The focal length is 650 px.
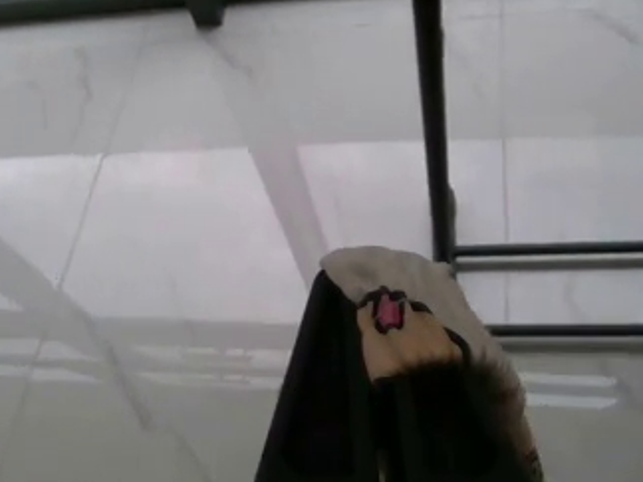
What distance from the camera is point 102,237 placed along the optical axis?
1.19 metres

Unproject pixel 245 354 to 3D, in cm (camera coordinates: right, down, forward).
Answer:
(-12.2, 18.1, 102.1)

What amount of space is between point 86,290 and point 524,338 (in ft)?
2.42

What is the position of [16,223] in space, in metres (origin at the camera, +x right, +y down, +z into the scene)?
(-0.582, -0.033, 1.232)

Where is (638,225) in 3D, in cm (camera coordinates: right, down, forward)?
(50.2, -2.4, 104.5)

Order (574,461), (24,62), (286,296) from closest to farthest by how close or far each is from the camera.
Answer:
(574,461), (286,296), (24,62)

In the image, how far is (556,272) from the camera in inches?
40.30

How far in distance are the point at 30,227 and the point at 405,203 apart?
2.301ft

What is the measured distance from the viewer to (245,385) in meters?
0.99

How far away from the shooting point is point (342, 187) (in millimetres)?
1166

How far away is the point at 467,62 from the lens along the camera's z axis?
1.28m

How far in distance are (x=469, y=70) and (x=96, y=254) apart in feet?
2.54

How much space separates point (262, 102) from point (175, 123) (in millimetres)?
179

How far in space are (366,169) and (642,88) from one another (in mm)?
510

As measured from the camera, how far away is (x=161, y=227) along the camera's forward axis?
1.18 meters

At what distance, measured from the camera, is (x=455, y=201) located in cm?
111.7

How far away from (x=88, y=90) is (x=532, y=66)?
90.1 cm

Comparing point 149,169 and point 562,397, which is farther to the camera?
point 149,169

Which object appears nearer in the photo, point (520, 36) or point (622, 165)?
point (622, 165)

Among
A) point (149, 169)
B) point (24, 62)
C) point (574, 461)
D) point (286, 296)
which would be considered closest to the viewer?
point (574, 461)

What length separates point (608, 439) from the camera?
34.63 inches

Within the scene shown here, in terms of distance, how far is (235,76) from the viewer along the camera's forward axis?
1350mm

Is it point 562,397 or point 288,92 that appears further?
point 288,92
